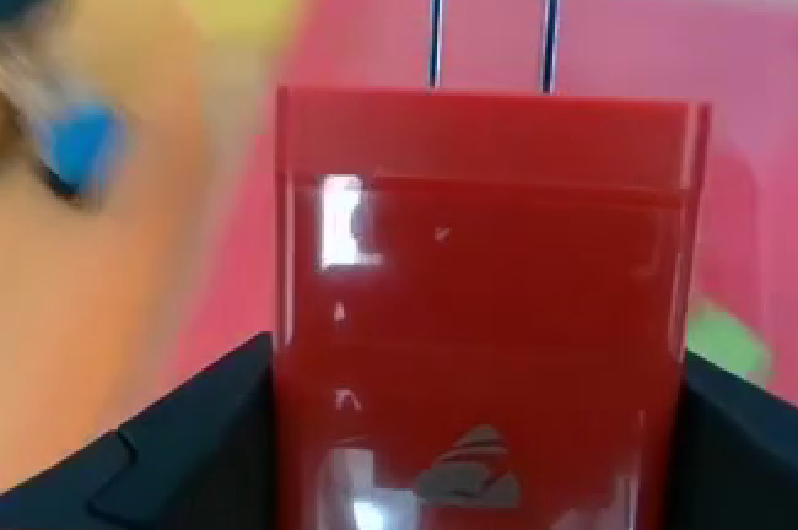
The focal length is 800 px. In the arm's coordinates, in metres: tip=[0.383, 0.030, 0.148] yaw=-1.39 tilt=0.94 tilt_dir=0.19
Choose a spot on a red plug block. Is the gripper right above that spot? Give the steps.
Red plug block: at (477, 334)
Where the gripper would land: (453, 369)
Gap right in the picture ≈ 0.001 m
Gap up in the picture ≈ -0.008 m (measured in the arm's xy plane; from this camera angle, the point appears above the landing spot)
Picture right, in the arm's axes = (cos(yaw), sin(yaw)) = (cos(-1.39), sin(-1.39)) = (0.180, -0.984)
Picture up, in the arm's axes = (-sin(yaw), cos(yaw)) = (0.984, 0.180)
Move = gap right · picture right + gap up · picture up = 0.001 · (0.180, -0.984) + (-0.008) · (0.984, 0.180) = (-0.008, -0.002) m
New position = tip + move = (0.383, 0.030) + (-0.008, -0.002) = (0.375, 0.028) m
Distance to move = √((-0.008)² + (-0.002)²) = 0.008 m
Lined up (within 0.02 m)? 0.008 < 0.02, so yes
